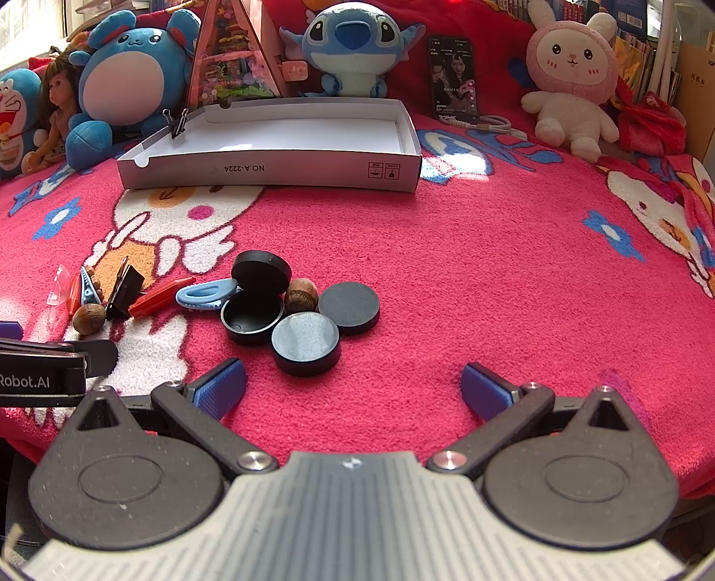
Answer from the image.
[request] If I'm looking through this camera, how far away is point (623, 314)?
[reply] 18.1 cm
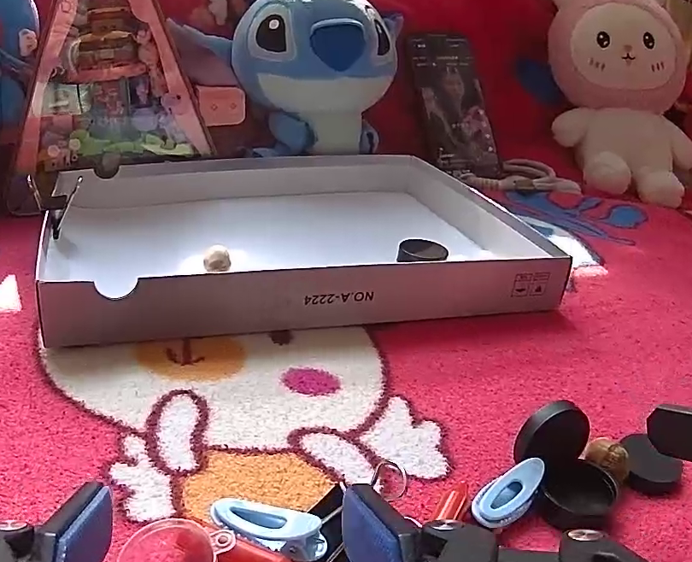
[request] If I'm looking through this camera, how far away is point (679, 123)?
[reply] 72.1 cm
